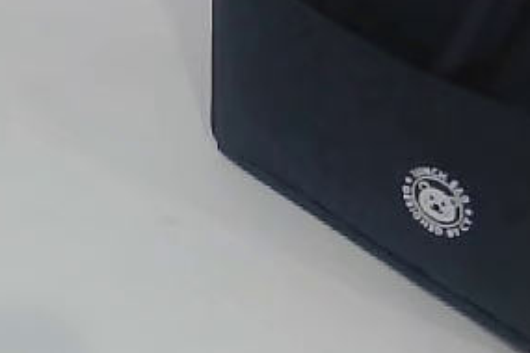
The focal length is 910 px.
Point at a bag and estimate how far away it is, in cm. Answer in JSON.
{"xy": [486, 69], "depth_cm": 32.6}
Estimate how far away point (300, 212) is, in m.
0.460
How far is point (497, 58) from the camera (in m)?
0.320
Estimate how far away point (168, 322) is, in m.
0.423
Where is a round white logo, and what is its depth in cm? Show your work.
Position in the image: (436, 199)
Opposite edges: (409, 172), (465, 229)
Span in the image = √((465 - 409)² + (229 - 172)²) = 80 px
Actual span ≈ 3.3 cm
Depth = focal length · actual span / span in the image = 910 · 3.3 / 80 = 37.5 cm
